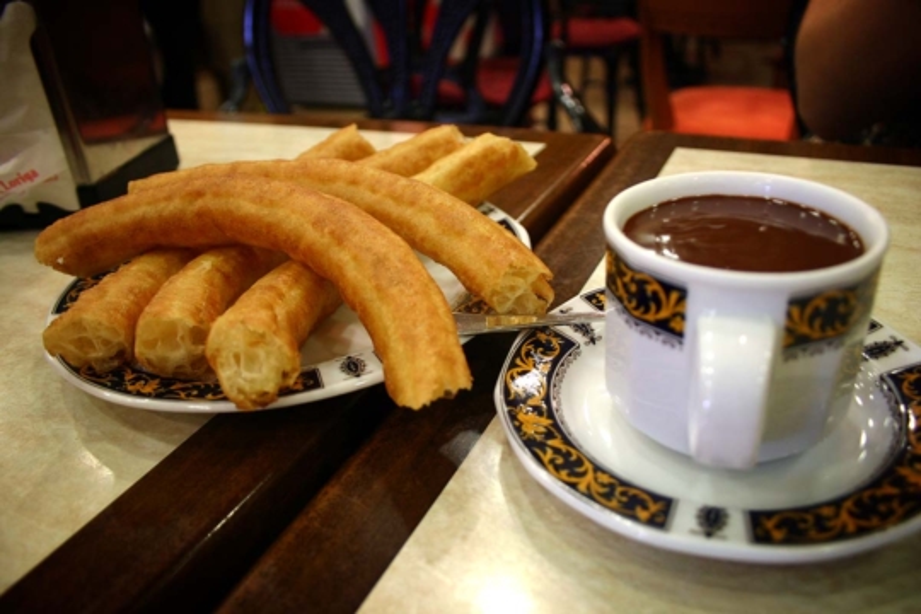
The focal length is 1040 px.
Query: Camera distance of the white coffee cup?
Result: 26.3 cm
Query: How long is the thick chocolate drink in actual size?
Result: 6.8 cm
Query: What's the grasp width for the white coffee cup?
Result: 8.1 cm
